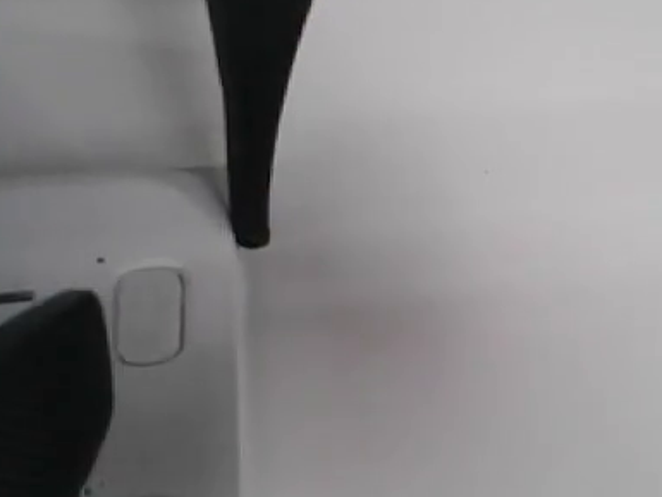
measured depth of the spot at pixel (604, 49): 22.4 cm
camera range to the spot at pixel (73, 81): 21.8 cm
the spot at pixel (152, 7) z-depth: 22.6 cm
